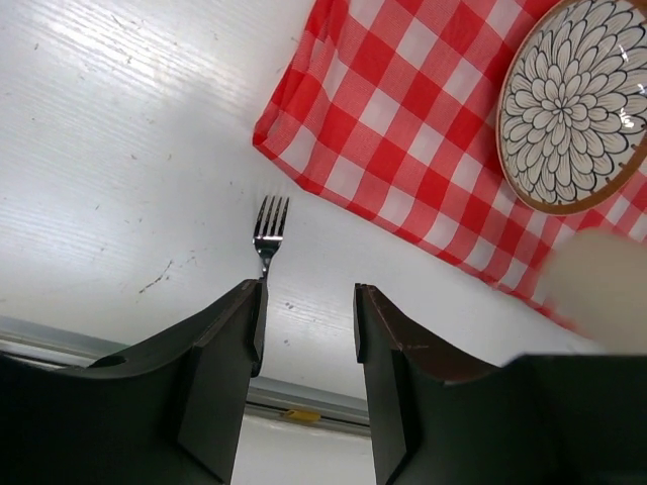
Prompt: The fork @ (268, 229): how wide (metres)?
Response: roughly 0.025 m

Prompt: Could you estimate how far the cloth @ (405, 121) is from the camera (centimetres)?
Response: About 35.5 cm.

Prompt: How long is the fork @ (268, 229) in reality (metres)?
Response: Maybe 0.065 m.

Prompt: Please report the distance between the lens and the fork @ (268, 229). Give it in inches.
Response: It's roughly 14.0 in from the lens.

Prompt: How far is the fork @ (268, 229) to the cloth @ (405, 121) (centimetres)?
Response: That's roughly 15.7 cm.

